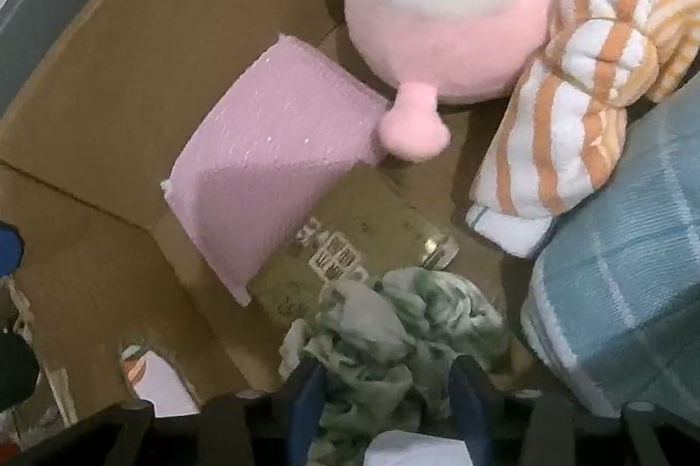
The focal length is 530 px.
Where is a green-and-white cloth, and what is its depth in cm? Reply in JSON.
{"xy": [387, 338], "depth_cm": 16.7}
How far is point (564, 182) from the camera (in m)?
0.172
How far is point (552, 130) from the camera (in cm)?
16.7
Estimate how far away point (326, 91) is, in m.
0.241
